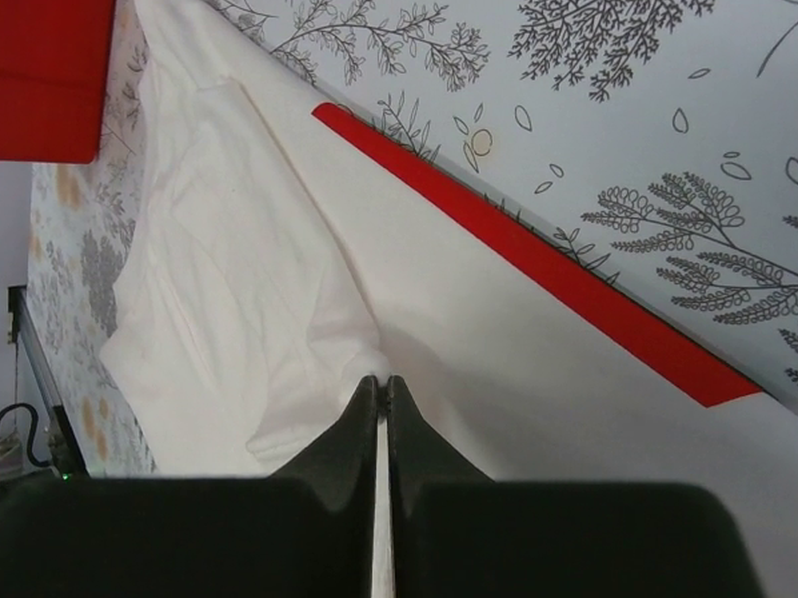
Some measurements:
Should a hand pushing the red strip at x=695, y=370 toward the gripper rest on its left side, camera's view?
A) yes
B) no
B
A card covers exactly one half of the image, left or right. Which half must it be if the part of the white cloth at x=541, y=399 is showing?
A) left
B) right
A
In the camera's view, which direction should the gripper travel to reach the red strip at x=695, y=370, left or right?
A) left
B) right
B
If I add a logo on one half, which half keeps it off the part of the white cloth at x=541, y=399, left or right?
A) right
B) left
B
